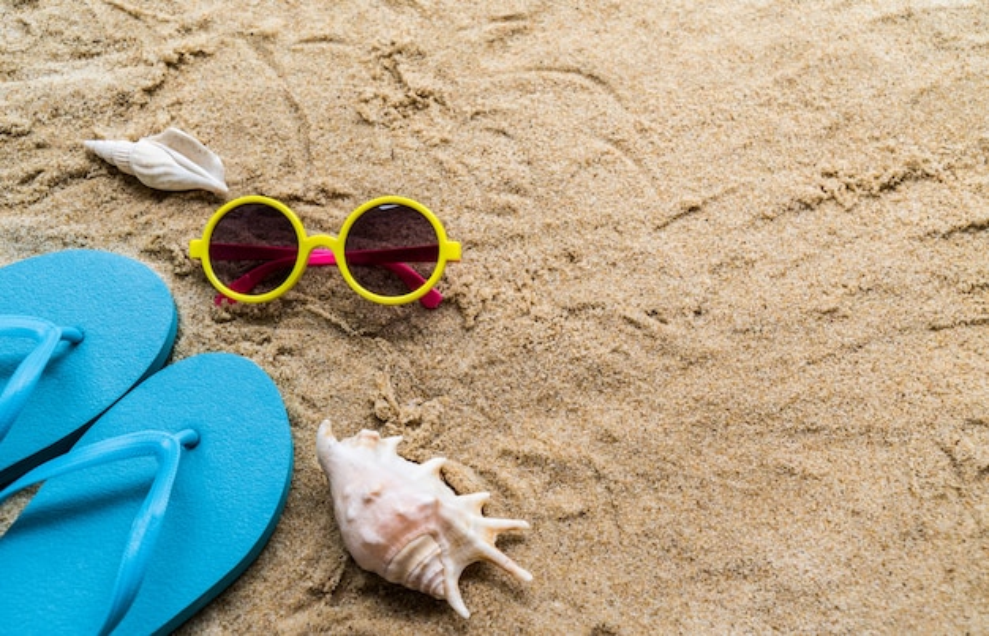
Before I do anything, I need to know how wide the dark sunglasses lens at pixel (392, 250) is. 1.8 inches
Roughly how long would you say the spiral conch shell at pixel (408, 516) is? 4.2 inches
How long is the yellow sunglasses frame at pixel (323, 242), as best you can tell? 5.0 inches
The sunglasses at pixel (361, 250): how long? 5.1 inches
Estimate the distance that separates the spiral conch shell at pixel (408, 516) and the yellow sunglasses frame at pixel (323, 242). 5.5 inches
